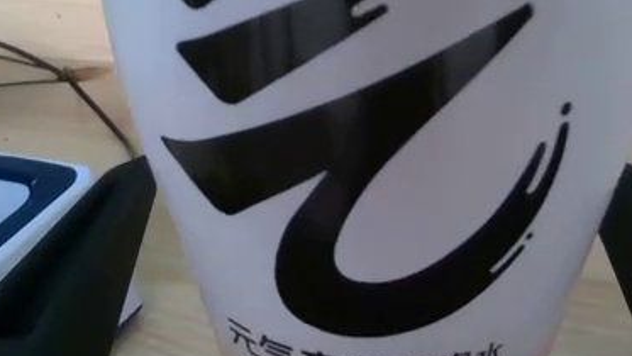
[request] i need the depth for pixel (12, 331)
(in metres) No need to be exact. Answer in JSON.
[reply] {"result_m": 0.08}
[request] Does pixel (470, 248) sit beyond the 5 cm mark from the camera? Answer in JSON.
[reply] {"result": true}
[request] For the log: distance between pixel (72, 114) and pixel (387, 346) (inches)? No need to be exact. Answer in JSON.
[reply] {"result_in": 17}
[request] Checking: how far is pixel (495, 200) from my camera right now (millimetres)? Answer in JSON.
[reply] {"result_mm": 60}
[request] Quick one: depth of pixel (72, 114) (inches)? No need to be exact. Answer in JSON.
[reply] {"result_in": 17}
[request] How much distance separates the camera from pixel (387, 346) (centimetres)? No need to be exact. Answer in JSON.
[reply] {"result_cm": 7}
